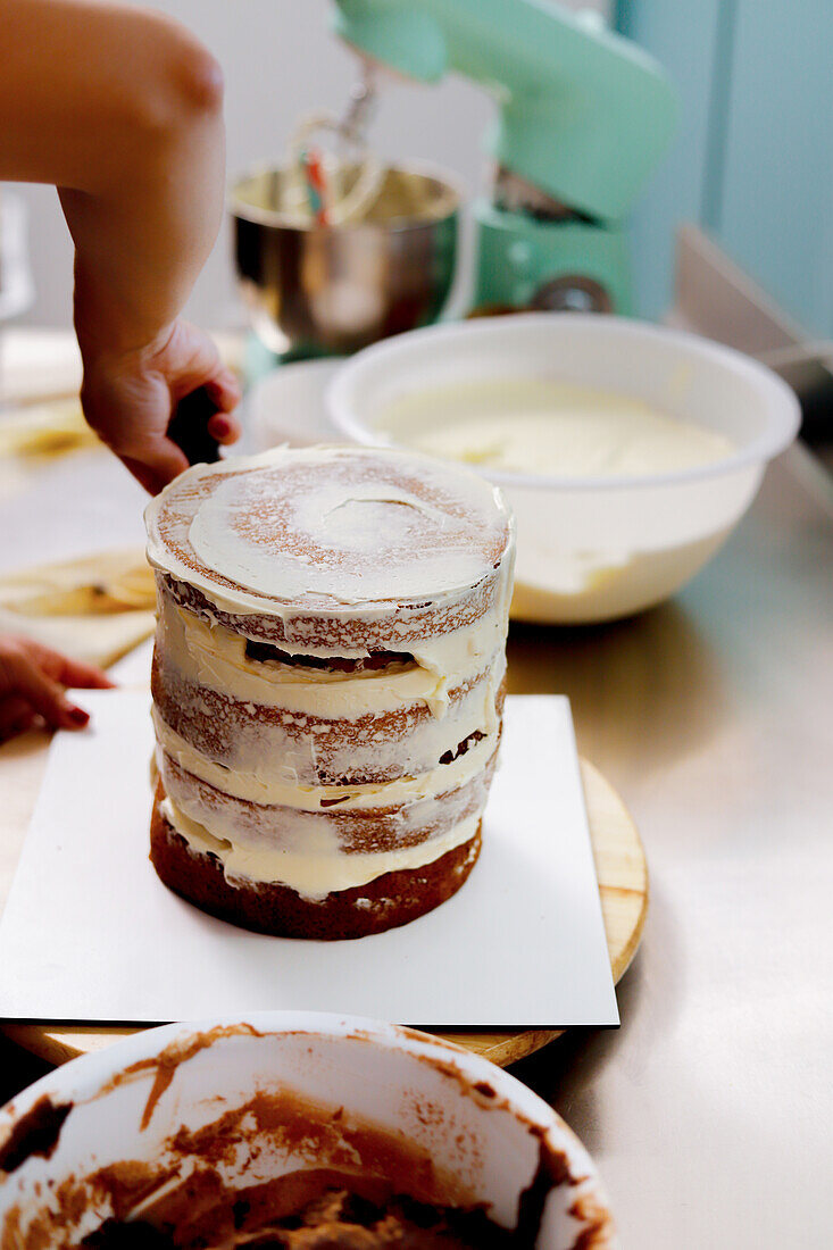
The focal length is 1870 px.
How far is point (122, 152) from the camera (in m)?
0.809
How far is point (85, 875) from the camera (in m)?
0.953
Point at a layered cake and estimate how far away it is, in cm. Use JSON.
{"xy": [326, 684], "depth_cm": 85.4}
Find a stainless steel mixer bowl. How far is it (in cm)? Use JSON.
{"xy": [346, 261], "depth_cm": 144.2}
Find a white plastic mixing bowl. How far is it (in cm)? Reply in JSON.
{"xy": [594, 515], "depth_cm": 109.8}
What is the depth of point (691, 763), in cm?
109.2
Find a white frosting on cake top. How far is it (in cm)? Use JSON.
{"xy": [330, 528], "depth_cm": 89.2}
